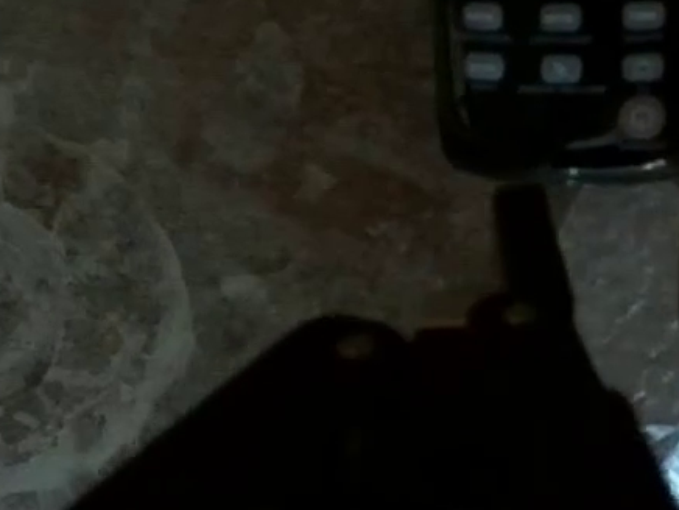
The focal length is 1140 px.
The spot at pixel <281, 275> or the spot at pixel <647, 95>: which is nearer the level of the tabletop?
the spot at pixel <281, 275>
